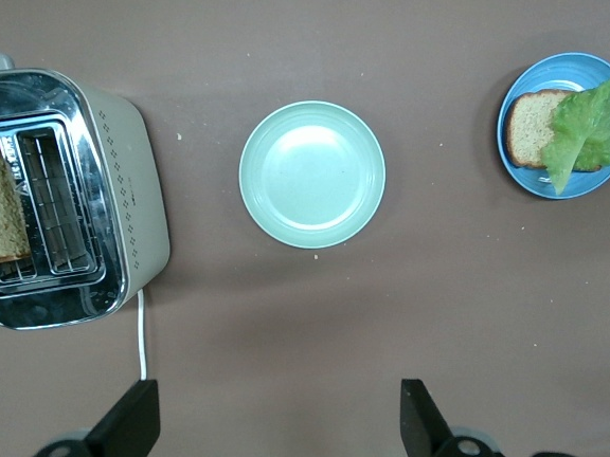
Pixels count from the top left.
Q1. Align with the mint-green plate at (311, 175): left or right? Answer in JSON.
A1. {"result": "right"}

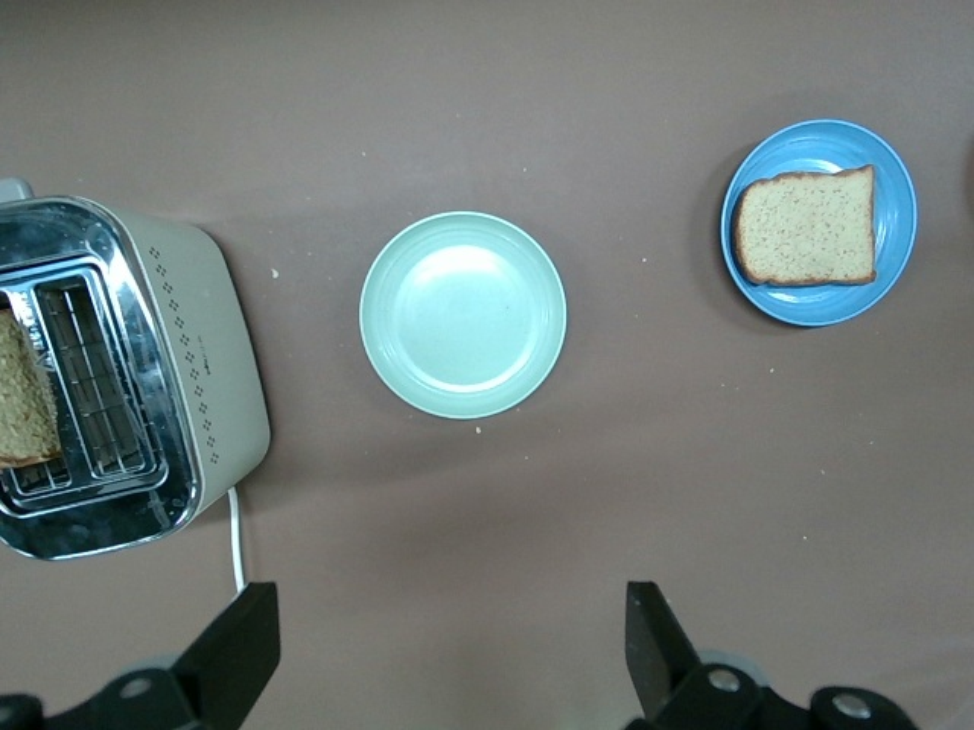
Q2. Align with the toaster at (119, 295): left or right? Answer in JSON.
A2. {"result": "left"}

